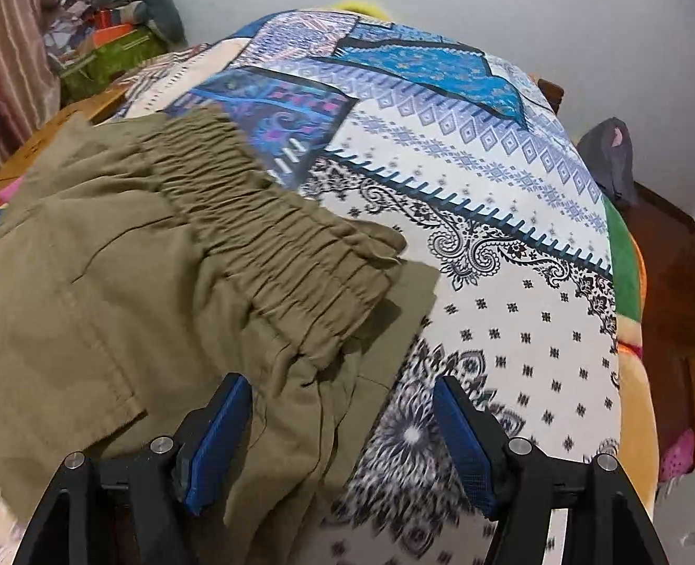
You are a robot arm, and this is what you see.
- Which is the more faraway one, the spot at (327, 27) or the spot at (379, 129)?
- The spot at (327, 27).
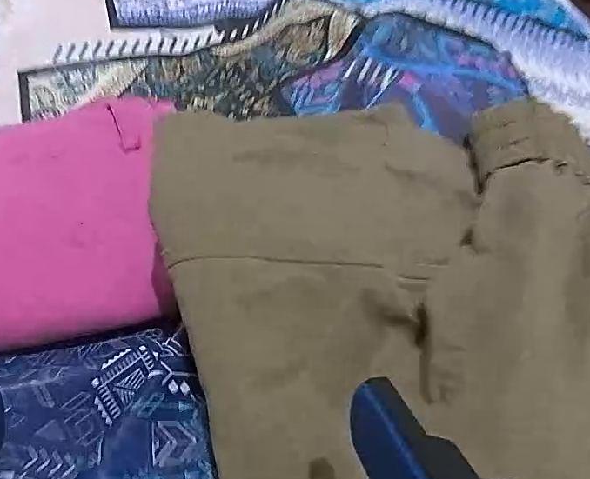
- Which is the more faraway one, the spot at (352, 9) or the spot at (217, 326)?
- The spot at (352, 9).
